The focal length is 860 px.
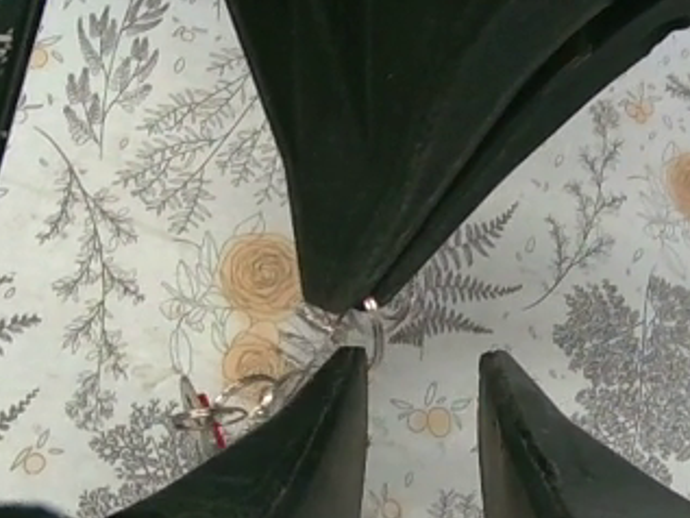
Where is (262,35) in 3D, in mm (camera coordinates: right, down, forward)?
(-14, -38, 149)

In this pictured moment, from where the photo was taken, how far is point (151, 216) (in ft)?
1.211

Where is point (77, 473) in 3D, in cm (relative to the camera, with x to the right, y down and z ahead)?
(-10.0, 8.1, 32.9)

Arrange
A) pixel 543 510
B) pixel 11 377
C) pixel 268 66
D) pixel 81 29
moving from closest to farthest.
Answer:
pixel 543 510, pixel 268 66, pixel 11 377, pixel 81 29

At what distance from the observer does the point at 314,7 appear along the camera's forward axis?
13.3 cm

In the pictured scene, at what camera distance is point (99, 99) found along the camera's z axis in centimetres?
38.2

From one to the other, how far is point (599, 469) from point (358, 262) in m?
0.068

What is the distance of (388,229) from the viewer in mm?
141

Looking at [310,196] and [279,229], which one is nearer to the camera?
[310,196]

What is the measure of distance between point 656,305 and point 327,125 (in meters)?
0.308

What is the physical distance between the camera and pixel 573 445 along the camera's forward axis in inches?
3.83

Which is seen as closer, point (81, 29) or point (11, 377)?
point (11, 377)

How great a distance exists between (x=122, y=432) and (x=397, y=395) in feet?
0.367

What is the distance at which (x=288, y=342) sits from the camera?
36.4cm

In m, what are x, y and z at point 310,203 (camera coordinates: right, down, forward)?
(-0.006, -0.010, 0.158)

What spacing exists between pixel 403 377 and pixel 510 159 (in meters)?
0.240

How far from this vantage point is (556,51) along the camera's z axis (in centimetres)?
11.9

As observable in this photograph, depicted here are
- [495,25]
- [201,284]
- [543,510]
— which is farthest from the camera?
[201,284]

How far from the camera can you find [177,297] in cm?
36.0

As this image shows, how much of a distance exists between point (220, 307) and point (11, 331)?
8.0cm

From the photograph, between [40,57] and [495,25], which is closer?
[495,25]

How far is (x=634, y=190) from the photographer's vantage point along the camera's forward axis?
429mm
